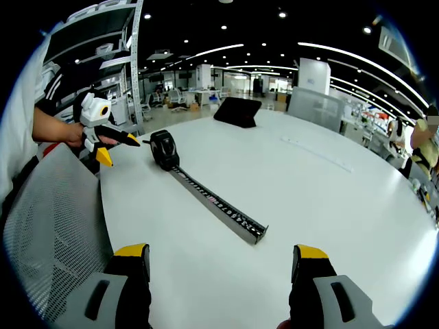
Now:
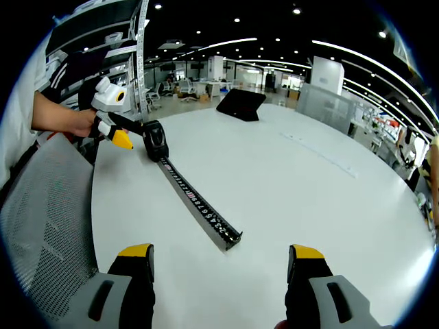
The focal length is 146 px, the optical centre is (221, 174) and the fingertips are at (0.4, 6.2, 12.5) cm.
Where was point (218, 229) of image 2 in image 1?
[245, 226]
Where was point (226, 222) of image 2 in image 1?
[251, 219]
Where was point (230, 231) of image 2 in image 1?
[256, 226]
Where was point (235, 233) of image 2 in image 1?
[261, 228]
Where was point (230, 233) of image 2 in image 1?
[257, 228]
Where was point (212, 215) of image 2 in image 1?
[237, 215]
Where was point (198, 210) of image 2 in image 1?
[223, 211]
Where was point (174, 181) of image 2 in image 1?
[192, 188]
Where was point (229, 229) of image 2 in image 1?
[255, 225]
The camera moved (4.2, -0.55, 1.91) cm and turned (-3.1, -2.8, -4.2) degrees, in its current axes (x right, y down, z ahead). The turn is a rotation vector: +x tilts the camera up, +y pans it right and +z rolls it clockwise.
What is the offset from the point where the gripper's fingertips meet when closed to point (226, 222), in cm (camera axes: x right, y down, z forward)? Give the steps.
Same point in image 1: (251, 219)
Lens distortion: small
With the camera's turn undone = (251, 219) rotated by (3.1, 2.8, 4.2) degrees = (255, 213)
Shift in x = 255 - 226 = 29 px
Pixels from centre = 255 - 221 = 34 px
Depth = (focal length * move right - pixels from centre * move ahead) / shift = (146 * 4.2 - 34 * 1.91) / 29 = (613.2 - 64.94) / 29 = 548.26 / 29 = 18.9 cm
Right of the camera: about 0.6 cm
Down from the camera: about 6.5 cm
From the fingertips = (right, down, depth) - fingertips = (0.6, 6.5, 18.9) - (0.4, 6.2, 12.5) = (0.2, 0.3, 6.4) cm
Between the fingers? no
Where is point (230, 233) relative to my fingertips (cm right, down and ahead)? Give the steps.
Same point in image 1: (257, 228)
Lens distortion: small
With the camera's turn undone = (257, 228) rotated by (3.1, 2.8, 4.2) degrees = (260, 223)
Shift in x = 260 - 230 = 30 px
Pixels from centre = 260 - 221 = 39 px
Depth = (focal length * move right - pixels from centre * move ahead) / shift = (146 * 4.2 - 39 * 1.91) / 30 = (613.2 - 74.49) / 30 = 538.71 / 30 = 18.0 cm
Right of the camera: about 1.2 cm
Down from the camera: about 7.7 cm
From the fingertips = (right, down, depth) - fingertips = (1.2, 7.7, 18.0) - (0.4, 6.2, 12.5) = (0.8, 1.5, 5.5) cm
Between the fingers? no
